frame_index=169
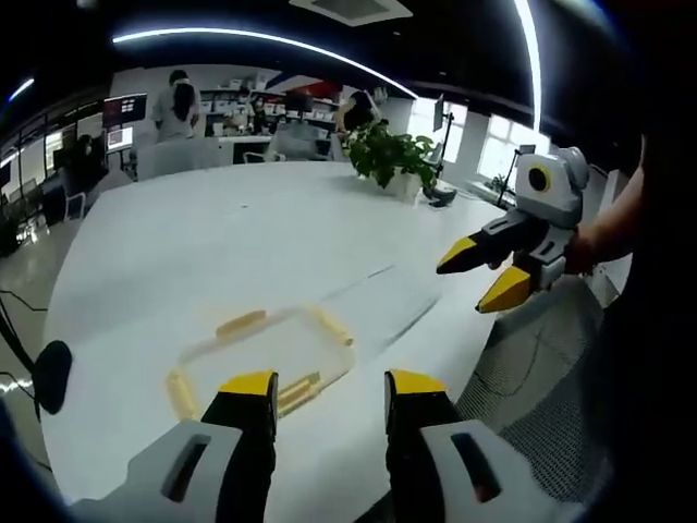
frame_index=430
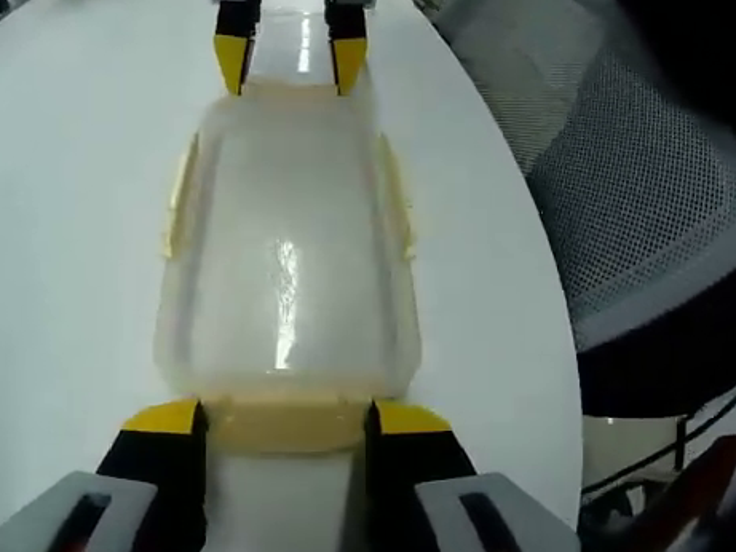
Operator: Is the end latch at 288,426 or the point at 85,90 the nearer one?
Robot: the end latch at 288,426
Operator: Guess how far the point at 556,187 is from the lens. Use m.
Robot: 0.237 m
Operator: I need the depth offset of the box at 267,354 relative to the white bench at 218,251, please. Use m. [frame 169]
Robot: -0.141 m
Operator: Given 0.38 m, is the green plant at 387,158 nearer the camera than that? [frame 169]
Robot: no
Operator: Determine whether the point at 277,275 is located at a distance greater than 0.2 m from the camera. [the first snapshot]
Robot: yes
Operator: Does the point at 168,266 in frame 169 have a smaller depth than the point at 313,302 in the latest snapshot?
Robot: no
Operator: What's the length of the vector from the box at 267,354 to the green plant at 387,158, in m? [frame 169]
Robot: 0.761 m
